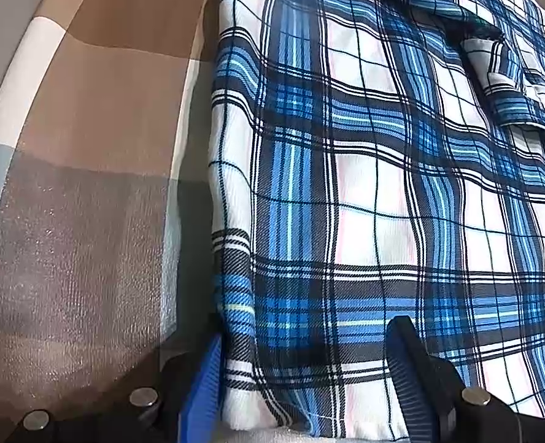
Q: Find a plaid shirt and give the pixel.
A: <389, 156>
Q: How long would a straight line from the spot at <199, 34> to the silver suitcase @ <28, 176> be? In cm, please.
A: not in view
